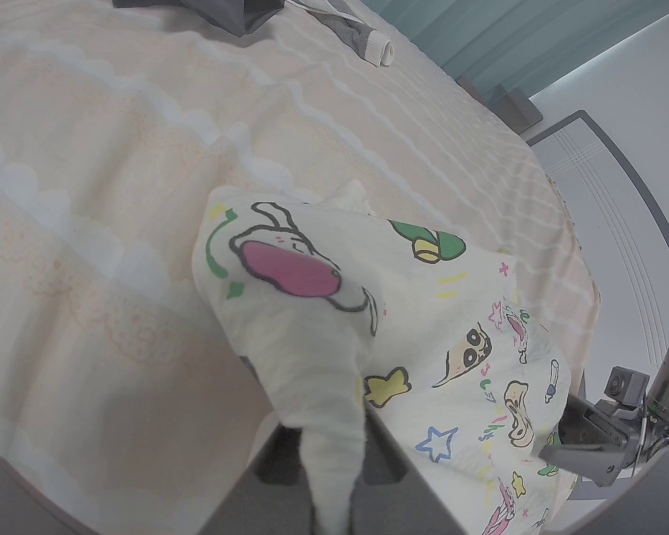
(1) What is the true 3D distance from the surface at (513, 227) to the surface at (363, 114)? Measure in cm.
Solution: 35 cm
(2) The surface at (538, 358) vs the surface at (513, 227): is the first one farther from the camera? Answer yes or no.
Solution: no
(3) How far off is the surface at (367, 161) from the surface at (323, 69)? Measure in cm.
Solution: 12 cm
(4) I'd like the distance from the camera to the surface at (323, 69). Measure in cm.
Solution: 20 cm
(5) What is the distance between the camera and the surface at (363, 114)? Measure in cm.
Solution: 20 cm
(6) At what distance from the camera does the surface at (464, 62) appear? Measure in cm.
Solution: 98 cm
